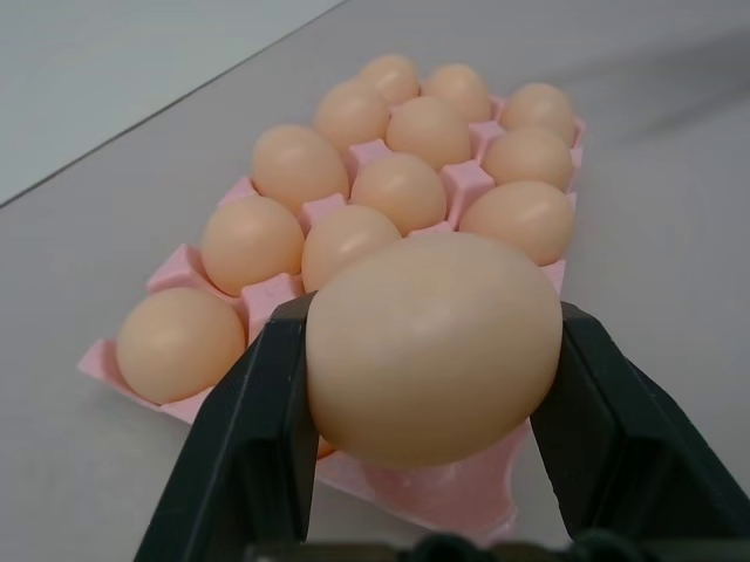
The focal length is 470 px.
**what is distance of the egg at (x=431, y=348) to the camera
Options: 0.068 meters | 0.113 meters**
0.068 meters

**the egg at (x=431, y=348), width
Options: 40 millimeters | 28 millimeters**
40 millimeters

